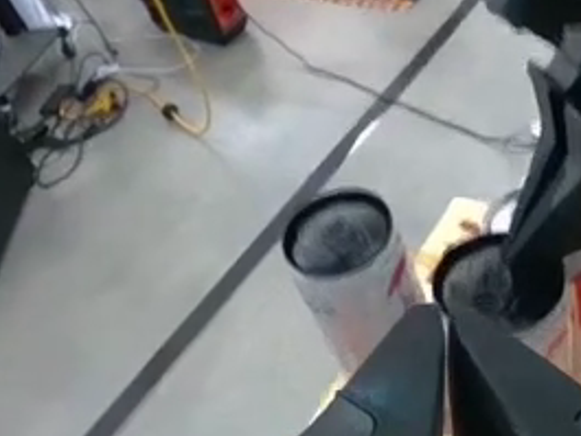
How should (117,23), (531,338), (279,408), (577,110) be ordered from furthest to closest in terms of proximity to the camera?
(117,23), (279,408), (531,338), (577,110)

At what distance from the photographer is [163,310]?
6.704 ft

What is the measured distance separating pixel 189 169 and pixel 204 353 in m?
0.808

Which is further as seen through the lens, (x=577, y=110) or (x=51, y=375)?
(x=51, y=375)

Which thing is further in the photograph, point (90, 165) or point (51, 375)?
point (90, 165)

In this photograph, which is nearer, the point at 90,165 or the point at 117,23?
the point at 90,165

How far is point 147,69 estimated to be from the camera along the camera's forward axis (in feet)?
10.145

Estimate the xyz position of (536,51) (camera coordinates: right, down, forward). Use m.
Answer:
(0.839, -0.569, 2.333)

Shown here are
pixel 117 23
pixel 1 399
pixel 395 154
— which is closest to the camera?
pixel 1 399

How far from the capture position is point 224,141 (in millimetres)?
2541

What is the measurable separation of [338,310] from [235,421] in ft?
4.711

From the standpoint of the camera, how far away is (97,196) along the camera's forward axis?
2.550 m

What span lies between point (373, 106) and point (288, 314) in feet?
2.871

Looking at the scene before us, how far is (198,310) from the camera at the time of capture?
1.996 m

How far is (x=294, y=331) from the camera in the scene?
5.987ft

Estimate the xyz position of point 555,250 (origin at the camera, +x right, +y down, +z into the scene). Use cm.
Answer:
(10.3, 1.3, 26.6)

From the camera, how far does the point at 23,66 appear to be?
314.9cm

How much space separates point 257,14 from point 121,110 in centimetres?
73.3

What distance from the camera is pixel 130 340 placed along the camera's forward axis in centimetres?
200.1

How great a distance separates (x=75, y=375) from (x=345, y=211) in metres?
1.786

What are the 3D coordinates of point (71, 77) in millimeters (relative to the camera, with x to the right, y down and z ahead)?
(-942, -614, 3231)

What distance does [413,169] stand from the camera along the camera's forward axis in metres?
2.113

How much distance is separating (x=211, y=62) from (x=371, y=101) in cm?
83.4
